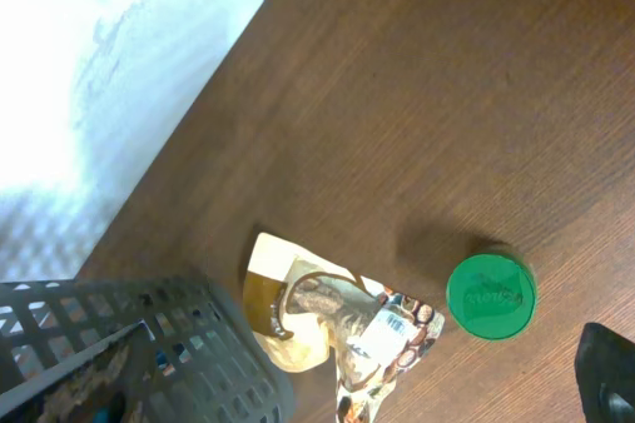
the green lid left/right of gripper:
Right.
end effector advance needed to reach the green lid:
177 millimetres.
